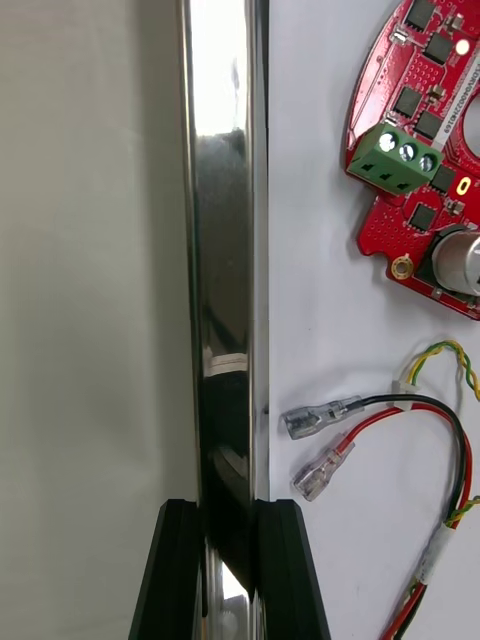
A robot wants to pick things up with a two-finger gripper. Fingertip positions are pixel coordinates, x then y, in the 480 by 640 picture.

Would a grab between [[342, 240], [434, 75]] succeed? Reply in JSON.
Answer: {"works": true}

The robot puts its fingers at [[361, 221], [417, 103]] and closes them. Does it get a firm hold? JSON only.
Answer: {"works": true}

